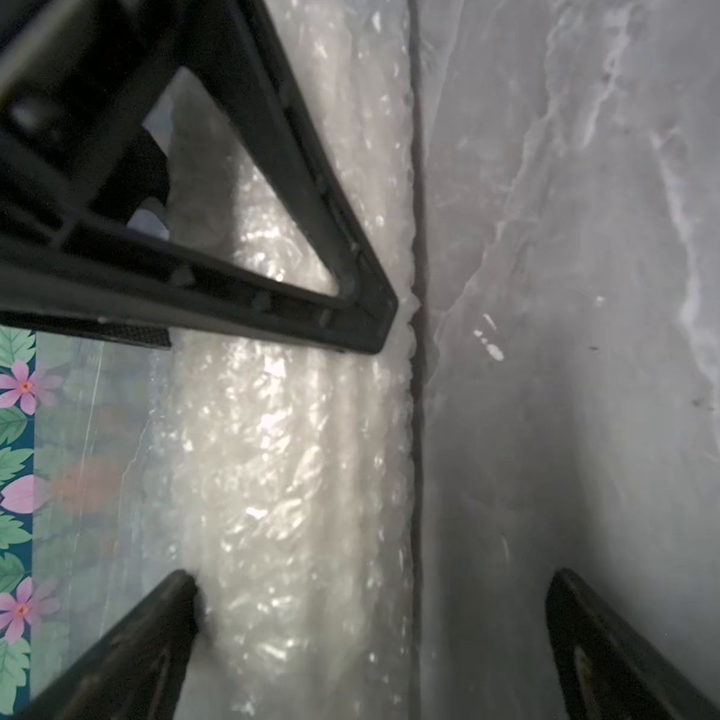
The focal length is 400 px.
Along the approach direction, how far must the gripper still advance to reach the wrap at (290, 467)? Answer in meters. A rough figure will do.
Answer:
0.01 meters
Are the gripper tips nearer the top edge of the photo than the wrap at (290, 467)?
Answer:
no
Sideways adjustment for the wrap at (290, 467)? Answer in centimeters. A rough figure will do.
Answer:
2 centimeters left
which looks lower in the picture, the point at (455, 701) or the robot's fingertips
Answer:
the point at (455, 701)
